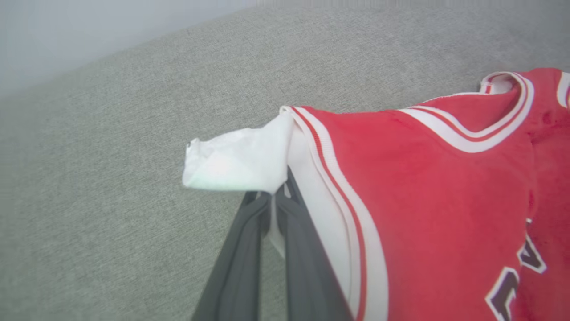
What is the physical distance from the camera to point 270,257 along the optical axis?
0.14 meters

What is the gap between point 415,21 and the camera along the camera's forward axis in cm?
25.5

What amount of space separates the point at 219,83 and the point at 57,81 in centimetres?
19.7

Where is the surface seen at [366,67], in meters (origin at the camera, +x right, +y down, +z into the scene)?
(0.084, -0.087, 0.219)

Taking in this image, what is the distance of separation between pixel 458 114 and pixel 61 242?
0.33 meters

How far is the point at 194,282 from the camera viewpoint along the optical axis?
0.14 m

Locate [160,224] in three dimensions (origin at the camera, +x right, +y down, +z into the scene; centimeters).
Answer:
(-8.9, 5.2, 15.5)

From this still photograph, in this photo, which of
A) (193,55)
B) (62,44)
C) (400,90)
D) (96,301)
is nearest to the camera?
(96,301)

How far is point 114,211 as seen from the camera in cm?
16.0

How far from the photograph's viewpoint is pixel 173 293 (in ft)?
0.45

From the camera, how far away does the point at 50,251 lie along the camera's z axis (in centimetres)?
14.8

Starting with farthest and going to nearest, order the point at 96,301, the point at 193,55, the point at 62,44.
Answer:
1. the point at 62,44
2. the point at 193,55
3. the point at 96,301

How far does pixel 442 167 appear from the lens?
161 millimetres

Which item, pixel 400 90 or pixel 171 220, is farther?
pixel 400 90

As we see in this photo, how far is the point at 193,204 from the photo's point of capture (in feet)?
0.53

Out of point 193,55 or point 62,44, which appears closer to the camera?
point 193,55

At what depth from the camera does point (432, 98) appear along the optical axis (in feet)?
0.66

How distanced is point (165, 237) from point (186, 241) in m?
0.02

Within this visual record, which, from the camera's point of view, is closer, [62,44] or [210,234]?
[210,234]

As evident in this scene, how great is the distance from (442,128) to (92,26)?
50.4 centimetres

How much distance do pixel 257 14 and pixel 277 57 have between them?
0.294 ft

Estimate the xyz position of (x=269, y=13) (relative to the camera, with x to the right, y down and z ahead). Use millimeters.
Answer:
(-18, -178, 271)

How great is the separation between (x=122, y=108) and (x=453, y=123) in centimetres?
29.5
